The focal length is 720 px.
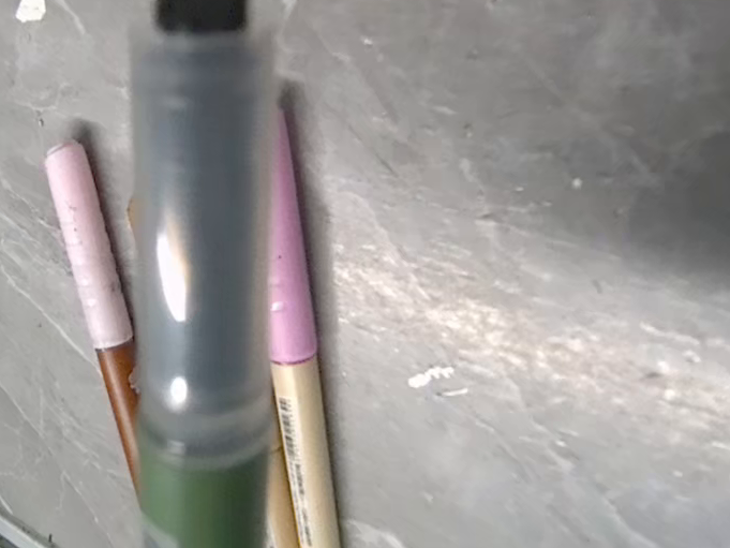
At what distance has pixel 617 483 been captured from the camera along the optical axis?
168 mm

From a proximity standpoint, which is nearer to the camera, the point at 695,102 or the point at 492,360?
the point at 695,102

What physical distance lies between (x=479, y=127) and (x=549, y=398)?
0.056 meters

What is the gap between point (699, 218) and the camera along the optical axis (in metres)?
0.148

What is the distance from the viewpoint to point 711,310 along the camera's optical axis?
0.151m

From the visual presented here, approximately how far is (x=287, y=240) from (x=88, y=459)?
12.5cm

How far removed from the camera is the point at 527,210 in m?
0.158

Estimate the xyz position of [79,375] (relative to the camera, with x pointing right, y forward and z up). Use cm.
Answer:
(-9.7, 23.3, -3.3)

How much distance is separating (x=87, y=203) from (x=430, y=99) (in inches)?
4.01

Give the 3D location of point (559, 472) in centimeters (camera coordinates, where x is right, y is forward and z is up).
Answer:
(4.0, 17.2, -4.1)

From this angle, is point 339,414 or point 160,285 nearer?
point 160,285

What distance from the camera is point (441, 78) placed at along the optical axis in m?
0.157

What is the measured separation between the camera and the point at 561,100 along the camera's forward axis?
5.93 inches

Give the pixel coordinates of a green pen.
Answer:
[206, 528]

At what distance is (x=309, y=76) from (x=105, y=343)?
3.81 inches

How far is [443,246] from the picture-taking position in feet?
0.551

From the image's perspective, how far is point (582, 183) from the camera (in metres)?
0.153

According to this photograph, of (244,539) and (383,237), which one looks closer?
(244,539)
